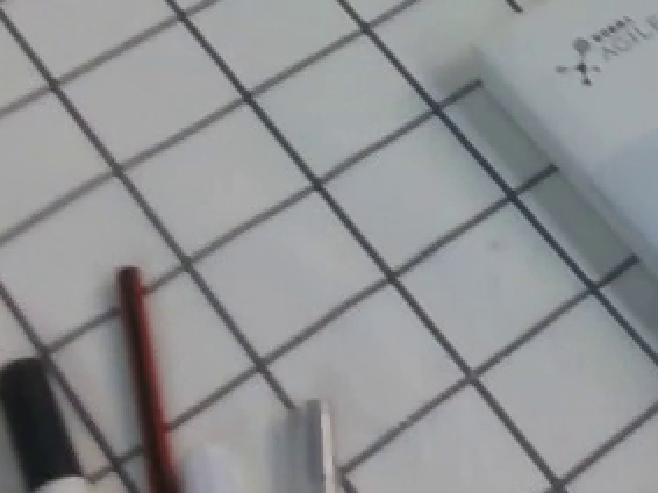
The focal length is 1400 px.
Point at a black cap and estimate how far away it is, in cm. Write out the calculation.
Position in the image: (33, 417)
Edges: (14, 361), (53, 480)
Size in the image = √((53 − 14)² + (480 − 361)²) = 125 px
Actual size ≈ 3.6 cm
Distance from the camera = focal length × actual size ÷ size in the image = 1400 × 3.6 ÷ 125 = 40.3 cm
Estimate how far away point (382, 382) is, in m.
0.409
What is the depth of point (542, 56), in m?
0.451
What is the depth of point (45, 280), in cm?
42.0
